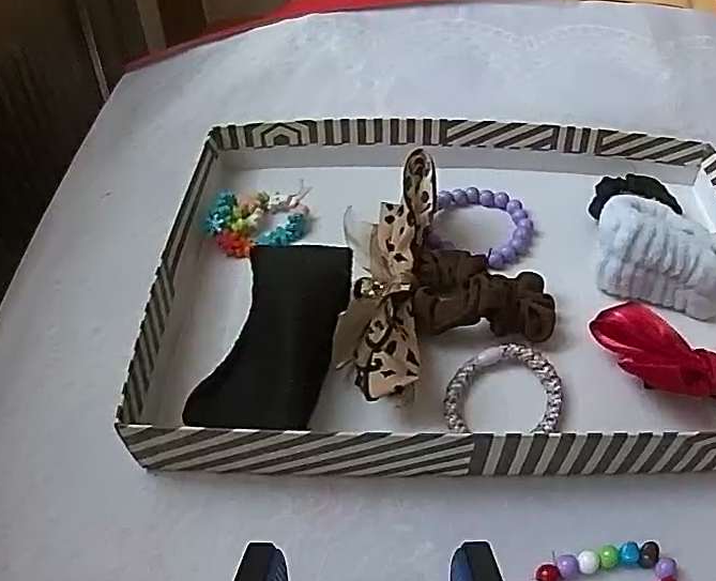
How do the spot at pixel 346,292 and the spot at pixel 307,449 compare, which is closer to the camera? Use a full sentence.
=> From the camera's viewpoint, the closer of the spot at pixel 346,292 and the spot at pixel 307,449 is the spot at pixel 307,449.
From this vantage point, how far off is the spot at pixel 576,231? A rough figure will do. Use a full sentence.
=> The z-distance from the camera to the spot at pixel 576,231 is 15 inches.
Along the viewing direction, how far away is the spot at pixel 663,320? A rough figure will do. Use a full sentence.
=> The camera's distance to the spot at pixel 663,320 comes out to 12 inches.
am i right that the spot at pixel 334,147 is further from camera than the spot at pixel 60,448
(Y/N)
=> Y
